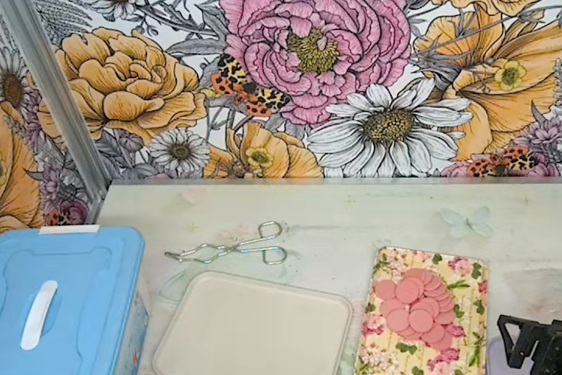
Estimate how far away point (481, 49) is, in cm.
104.5
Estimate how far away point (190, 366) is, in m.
0.954
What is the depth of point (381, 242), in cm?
113.5
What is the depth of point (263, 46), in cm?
103.8
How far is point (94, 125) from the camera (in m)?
1.162
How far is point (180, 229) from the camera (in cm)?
116.5
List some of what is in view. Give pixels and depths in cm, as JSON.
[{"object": "metal scissors", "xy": [267, 232], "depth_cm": 115.6}]
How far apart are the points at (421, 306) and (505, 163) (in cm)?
43.1
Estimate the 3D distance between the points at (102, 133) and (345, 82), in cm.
52.2
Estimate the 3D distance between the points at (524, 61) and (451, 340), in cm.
53.2
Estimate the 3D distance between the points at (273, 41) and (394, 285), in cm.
49.7
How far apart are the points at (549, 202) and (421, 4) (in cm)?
50.4
